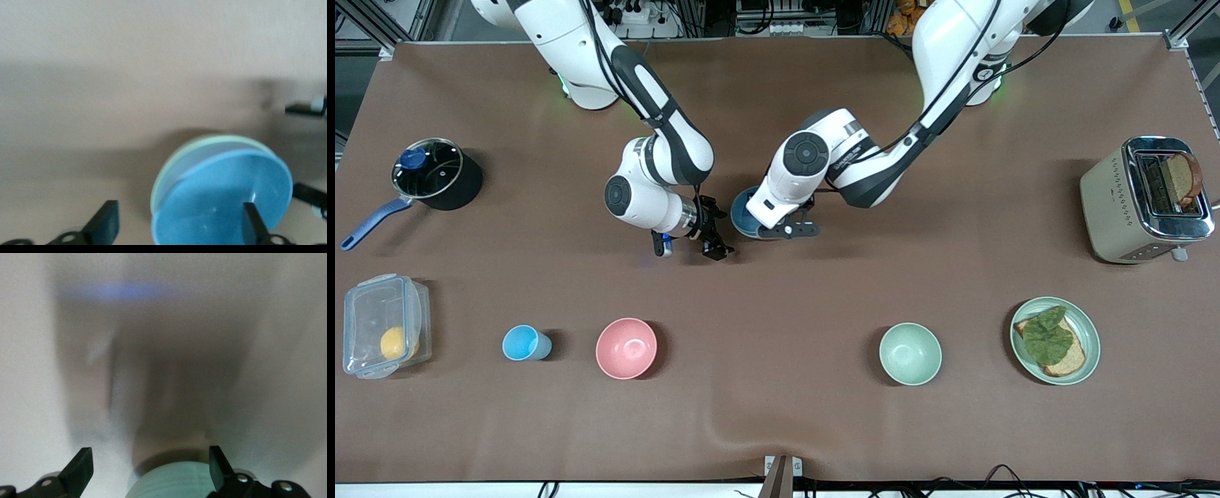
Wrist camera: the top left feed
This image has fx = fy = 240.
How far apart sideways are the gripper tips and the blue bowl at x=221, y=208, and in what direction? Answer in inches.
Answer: Right by 1.5 inches.
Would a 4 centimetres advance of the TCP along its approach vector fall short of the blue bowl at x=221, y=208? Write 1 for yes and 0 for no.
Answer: 1
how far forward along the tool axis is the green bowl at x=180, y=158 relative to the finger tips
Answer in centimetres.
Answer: 3.8 centimetres.
